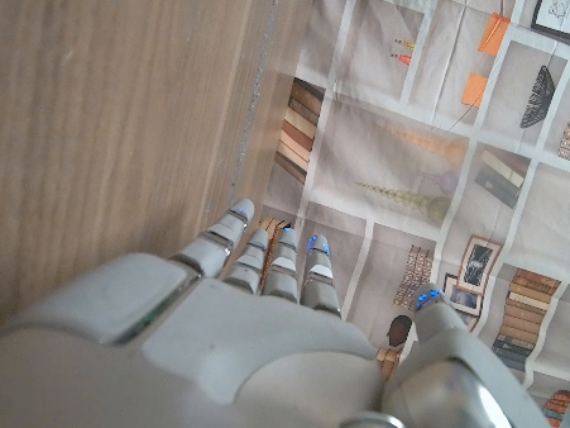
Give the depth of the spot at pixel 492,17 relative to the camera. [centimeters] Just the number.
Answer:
50.7
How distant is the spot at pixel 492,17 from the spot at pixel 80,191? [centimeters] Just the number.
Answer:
69.8
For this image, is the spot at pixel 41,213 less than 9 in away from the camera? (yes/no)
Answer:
yes
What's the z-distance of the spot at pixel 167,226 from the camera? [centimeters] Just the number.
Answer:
19.7
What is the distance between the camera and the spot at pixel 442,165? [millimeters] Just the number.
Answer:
549
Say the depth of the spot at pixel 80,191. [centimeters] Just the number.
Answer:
11.8
